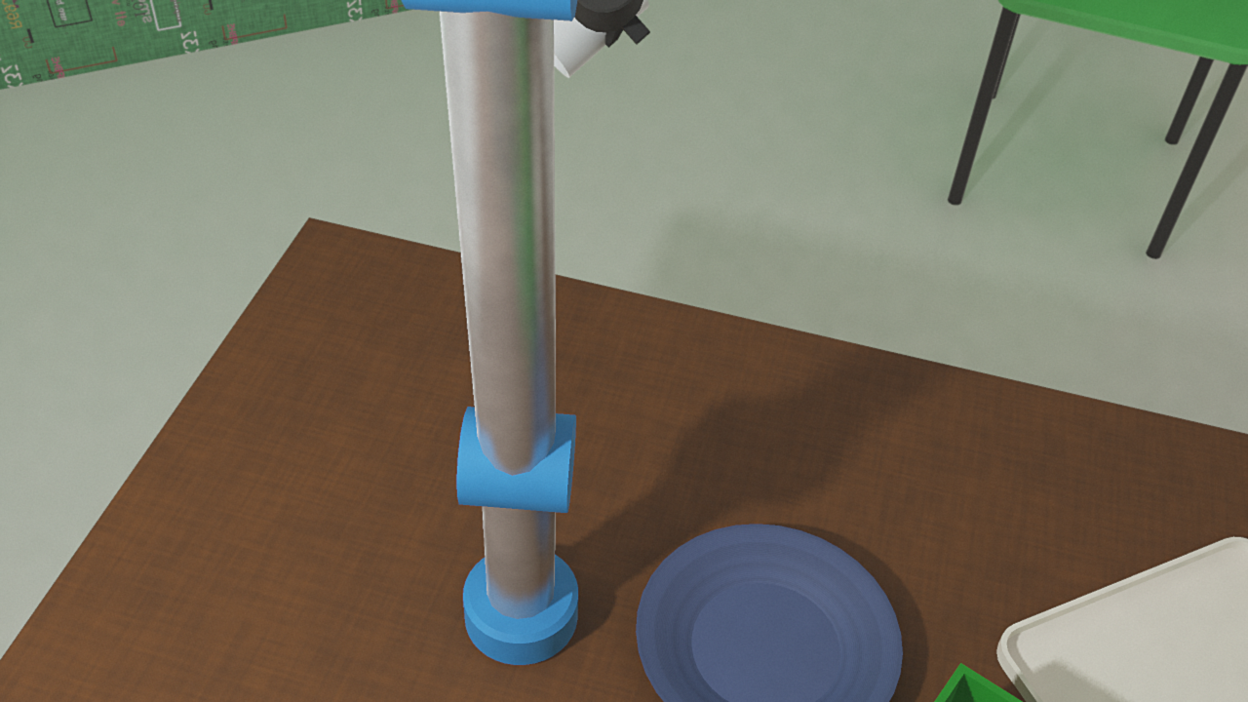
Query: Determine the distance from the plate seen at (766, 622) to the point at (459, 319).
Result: about 0.372 m
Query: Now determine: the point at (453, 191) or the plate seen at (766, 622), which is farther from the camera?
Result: the point at (453, 191)
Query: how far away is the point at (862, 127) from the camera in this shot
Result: about 2.733 m
